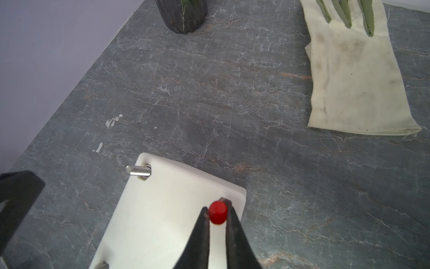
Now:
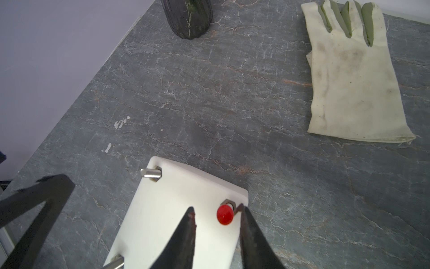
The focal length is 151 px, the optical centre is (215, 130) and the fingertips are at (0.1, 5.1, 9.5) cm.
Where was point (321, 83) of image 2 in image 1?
[320, 75]
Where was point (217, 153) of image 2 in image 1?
[213, 150]
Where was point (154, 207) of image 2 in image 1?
[143, 208]
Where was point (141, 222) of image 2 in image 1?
[128, 225]
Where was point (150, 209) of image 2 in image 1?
[138, 211]
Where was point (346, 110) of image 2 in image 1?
[348, 103]
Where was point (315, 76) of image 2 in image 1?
[314, 67]
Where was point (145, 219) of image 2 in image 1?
[133, 221]
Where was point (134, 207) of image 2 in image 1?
[121, 208]
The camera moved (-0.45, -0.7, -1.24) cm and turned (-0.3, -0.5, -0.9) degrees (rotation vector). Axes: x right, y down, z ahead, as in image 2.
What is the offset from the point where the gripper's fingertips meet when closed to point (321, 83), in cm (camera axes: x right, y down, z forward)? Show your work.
Match in image 1: (320, 75)
Lens distortion: small
Without the rotation = (320, 75) rotated by (0.3, 0.5, 0.9) degrees = (323, 75)
Disparity in y = 75 - 83 = -8 px, too small to triangulate
Estimated depth ≈ 23.5 cm
Right of the camera ≈ 16.4 cm
Down from the camera ≈ -6.9 cm
Offset = (right, down, depth) - fingertips = (16.4, -6.9, 23.5) - (0.1, 5.1, 9.5) = (16.3, -12.0, 14.0) cm
Would the fingertips close on that exact spot? no
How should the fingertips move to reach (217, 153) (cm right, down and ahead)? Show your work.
Match in image 1: (213, 150)
Lens distortion: small
Without the rotation = (213, 150) rotated by (0.3, 0.5, 0.9) degrees = (214, 149)
Disparity in y = 149 - 153 = -4 px, too small to triangulate
Estimated depth ≈ 26.0 cm
Right of the camera ≈ 0.3 cm
Down from the camera ≈ 3.6 cm
Offset = (right, down, depth) - fingertips = (0.3, 3.6, 26.0) - (0.1, 5.1, 9.5) = (0.2, -1.5, 16.5) cm
Would the fingertips close on that exact spot? no
